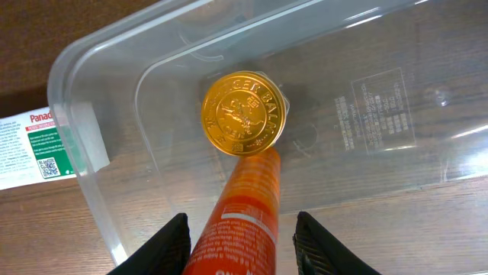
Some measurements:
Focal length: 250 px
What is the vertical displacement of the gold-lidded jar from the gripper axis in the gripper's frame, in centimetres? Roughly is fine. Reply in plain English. About 3 centimeters up.
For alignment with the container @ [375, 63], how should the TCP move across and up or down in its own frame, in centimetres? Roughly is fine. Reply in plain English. You'd move 8 centimeters to the right and 5 centimeters up.
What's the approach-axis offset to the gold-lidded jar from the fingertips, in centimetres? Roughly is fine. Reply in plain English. It's 4 centimeters.
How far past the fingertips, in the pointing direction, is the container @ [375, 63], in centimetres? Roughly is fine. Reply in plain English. 9 centimeters or so.
